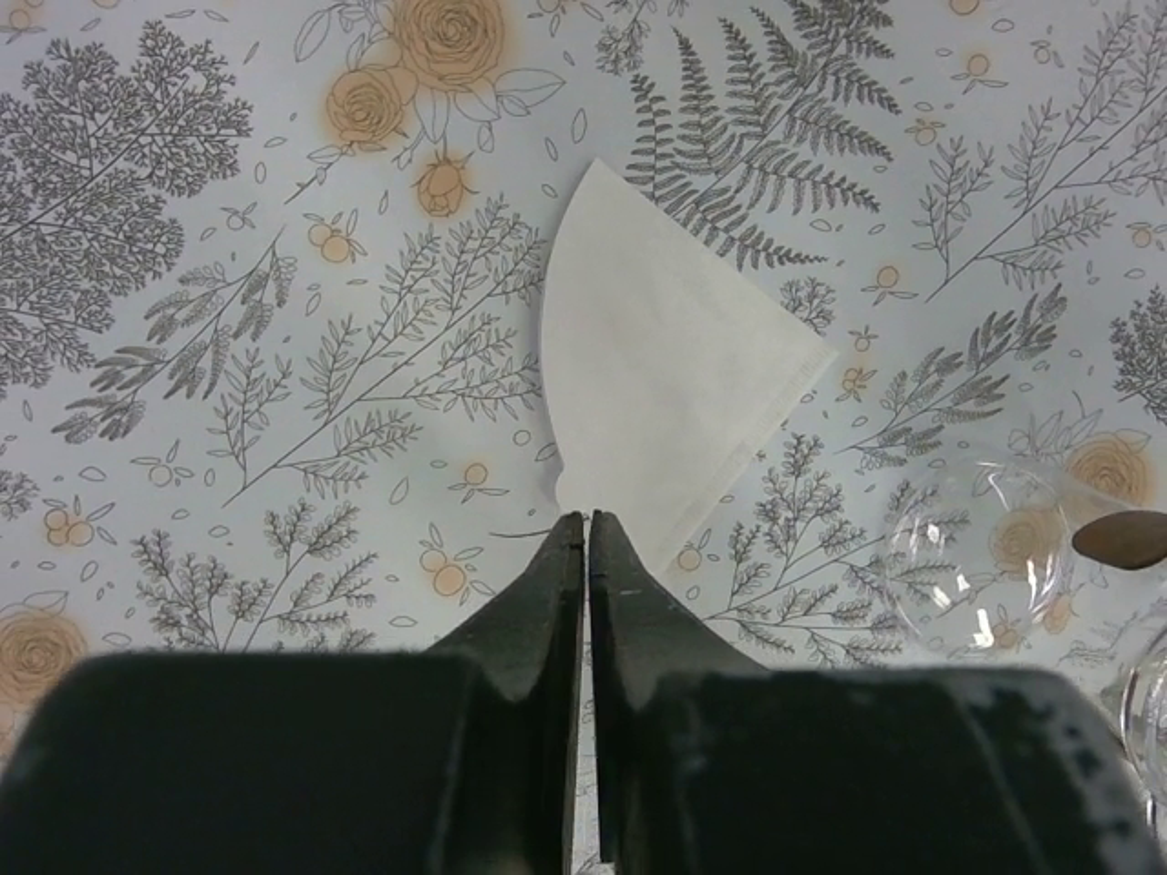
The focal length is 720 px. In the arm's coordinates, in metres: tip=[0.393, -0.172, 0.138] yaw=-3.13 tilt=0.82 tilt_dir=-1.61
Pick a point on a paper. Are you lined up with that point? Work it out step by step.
Paper: pixel (675, 369)
Spot straight below the gripper: (572, 474)
Offset right in the image ≈ 0.039 m
Offset up in the image ≈ 0.040 m
Image right, in the arm's axes = (cos(yaw), sin(yaw)) = (cos(-3.13), sin(-3.13)) = (-1.000, -0.012)
Image up, in the arm's axes = (-sin(yaw), cos(yaw)) = (0.012, -1.000)
Move = offset right * image right + offset up * image up = 0.039 * (-1.000, -0.012) + 0.040 * (0.012, -1.000) = (-0.039, -0.040) m
Goal = tip + move = (0.393, -0.172) + (-0.039, -0.040) = (0.354, -0.212) m
Distance to move = sqrt((-0.039)^2 + (-0.040)^2) = 0.056 m
Lined up (within 0.02 m)? 0.056 >= 0.02, so no
